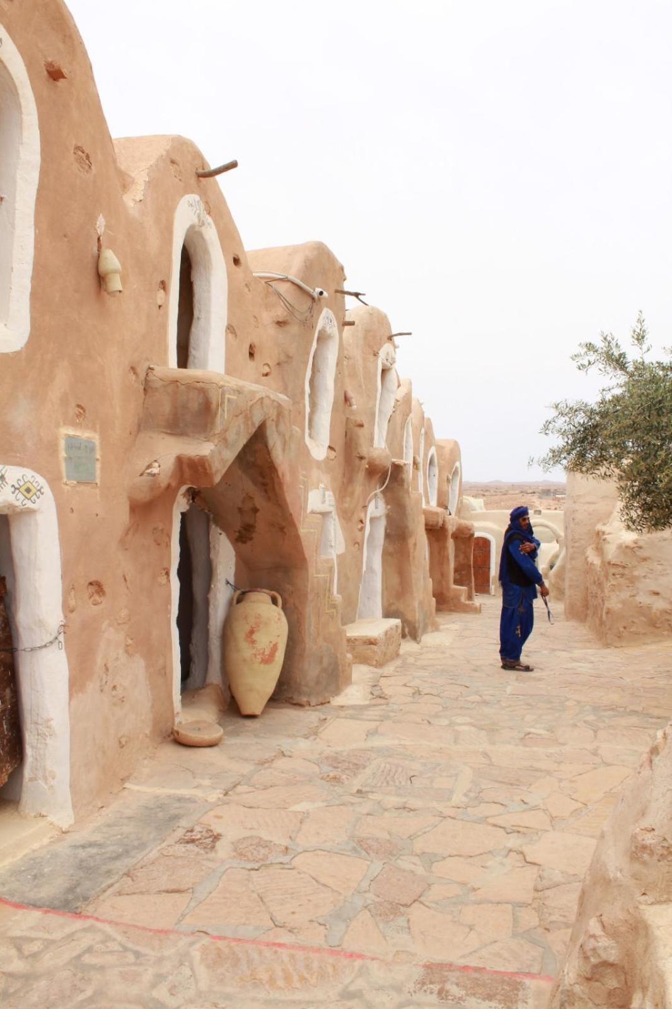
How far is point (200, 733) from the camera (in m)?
5.750
